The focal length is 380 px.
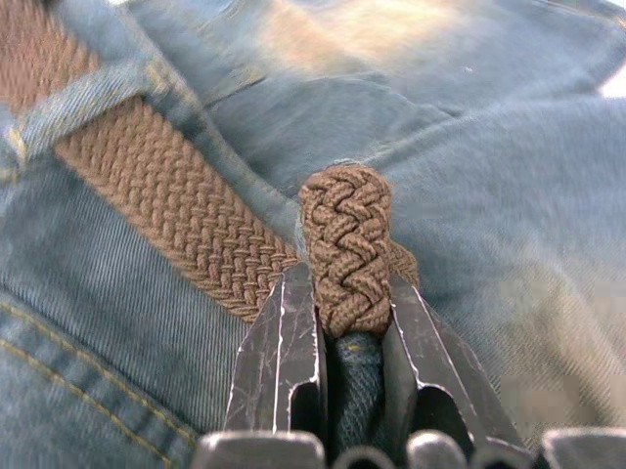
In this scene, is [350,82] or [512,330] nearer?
[512,330]

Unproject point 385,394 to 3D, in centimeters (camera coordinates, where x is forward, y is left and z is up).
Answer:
(7.0, -1.3, -2.9)

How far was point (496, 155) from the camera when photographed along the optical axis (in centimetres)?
15.2

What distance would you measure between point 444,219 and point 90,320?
11.2 cm

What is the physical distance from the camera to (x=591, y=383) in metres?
0.101

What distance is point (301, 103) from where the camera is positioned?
7.02 inches

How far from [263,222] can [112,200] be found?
0.151 feet

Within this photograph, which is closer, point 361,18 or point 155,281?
point 155,281

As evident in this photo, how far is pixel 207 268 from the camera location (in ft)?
0.334

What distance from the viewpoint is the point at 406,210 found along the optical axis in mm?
134

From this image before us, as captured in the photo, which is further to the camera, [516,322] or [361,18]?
[361,18]

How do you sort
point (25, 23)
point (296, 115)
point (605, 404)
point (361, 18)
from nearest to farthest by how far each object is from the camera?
point (605, 404) → point (25, 23) → point (296, 115) → point (361, 18)

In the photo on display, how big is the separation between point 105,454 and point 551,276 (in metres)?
0.130

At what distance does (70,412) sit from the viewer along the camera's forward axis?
8.8 cm

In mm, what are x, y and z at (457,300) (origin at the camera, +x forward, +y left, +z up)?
(116, -44, -20)

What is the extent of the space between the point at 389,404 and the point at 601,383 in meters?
0.072

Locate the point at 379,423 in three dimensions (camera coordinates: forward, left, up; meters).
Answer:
(0.069, -0.012, -0.034)

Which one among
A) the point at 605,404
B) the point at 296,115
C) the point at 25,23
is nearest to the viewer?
the point at 605,404

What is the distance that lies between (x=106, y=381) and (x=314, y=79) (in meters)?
0.158

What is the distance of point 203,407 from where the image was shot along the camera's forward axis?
0.095 metres

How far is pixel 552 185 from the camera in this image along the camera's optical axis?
144mm

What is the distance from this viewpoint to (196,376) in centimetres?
9.9

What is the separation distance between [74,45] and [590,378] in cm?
18.3
